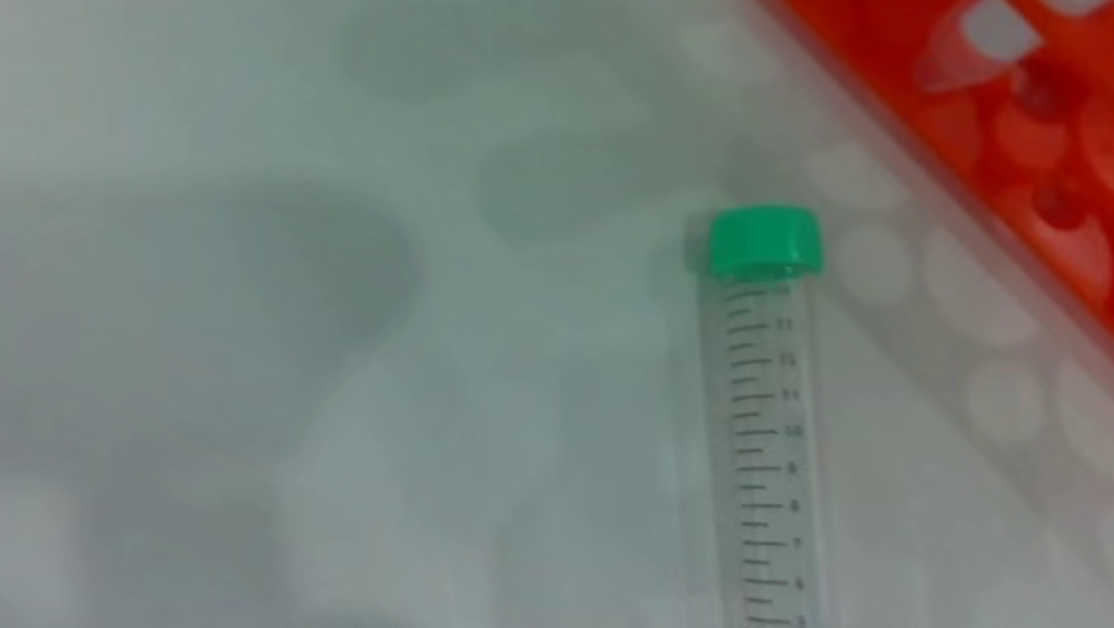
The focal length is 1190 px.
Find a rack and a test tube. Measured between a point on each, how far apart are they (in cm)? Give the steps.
Rack: pixel (1054, 140), depth ≈ 25.2 cm
Test tube: pixel (761, 454), depth ≈ 22.2 cm
Offset across the image ≈ 8.9 cm
Depth offset = 25.2 - 22.2 = 3.0 cm
Straight-line distance = √(offset across the image² + depth offset²) = √(8.9² + 3.0²) = 9.4 cm
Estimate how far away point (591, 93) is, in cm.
24.5
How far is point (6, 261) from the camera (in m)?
0.21
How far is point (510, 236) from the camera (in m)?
0.23
